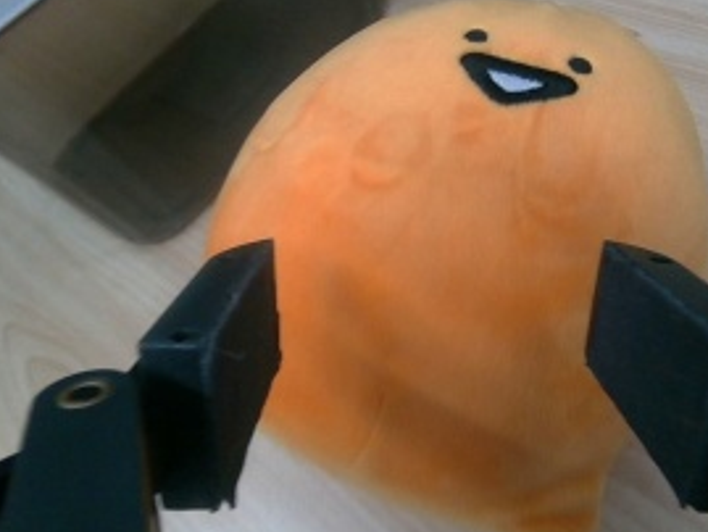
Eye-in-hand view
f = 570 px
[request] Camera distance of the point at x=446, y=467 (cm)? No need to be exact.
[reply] The camera is 14 centimeters from the point at x=446, y=467.
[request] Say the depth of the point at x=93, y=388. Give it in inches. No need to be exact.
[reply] Somewhere near 3 inches.
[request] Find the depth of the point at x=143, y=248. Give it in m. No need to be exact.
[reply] 0.28 meters.
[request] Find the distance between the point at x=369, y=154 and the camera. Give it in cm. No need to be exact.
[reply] 15 centimeters, roughly.
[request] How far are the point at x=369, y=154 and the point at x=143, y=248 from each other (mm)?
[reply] Somewhere around 166 millimeters.
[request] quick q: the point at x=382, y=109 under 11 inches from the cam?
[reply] yes
